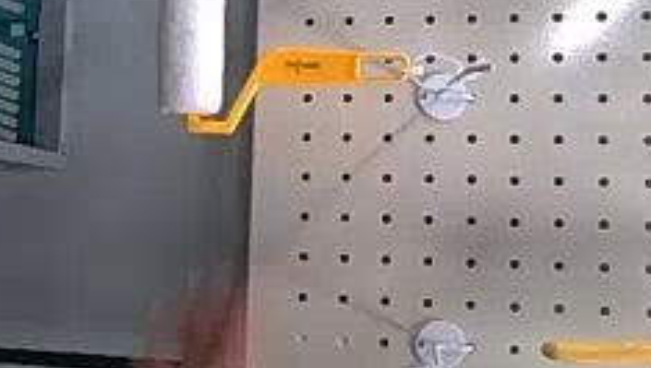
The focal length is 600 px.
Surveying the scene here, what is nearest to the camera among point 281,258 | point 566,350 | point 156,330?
point 566,350

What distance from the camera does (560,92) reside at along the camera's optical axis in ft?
1.456

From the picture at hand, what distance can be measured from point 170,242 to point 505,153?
0.260m

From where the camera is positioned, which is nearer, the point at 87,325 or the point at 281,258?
the point at 281,258

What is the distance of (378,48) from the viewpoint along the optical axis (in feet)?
1.469

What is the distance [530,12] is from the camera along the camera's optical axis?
0.449 m

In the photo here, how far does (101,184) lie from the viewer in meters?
0.478

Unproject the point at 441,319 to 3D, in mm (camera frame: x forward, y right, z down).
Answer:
(431, 78, 94)

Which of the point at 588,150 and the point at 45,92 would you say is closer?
the point at 45,92

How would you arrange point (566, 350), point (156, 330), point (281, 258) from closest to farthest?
point (566, 350)
point (281, 258)
point (156, 330)

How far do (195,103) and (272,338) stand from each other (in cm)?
18.1

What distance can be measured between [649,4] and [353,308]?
0.295m

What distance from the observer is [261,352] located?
0.428 metres

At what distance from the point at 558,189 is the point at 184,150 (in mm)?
277

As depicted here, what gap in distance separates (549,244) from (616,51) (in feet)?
0.468

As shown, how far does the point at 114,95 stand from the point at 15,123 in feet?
0.446

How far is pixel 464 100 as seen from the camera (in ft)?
1.450

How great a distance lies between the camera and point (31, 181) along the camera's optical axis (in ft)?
1.578

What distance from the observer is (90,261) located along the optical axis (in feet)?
1.552

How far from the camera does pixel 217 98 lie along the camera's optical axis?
1.211ft

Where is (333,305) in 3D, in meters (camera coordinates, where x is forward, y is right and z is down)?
(0.432, 0.004, 0.087)

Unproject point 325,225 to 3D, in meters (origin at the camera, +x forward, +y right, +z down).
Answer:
(0.437, -0.002, 0.030)

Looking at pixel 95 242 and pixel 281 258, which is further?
pixel 95 242
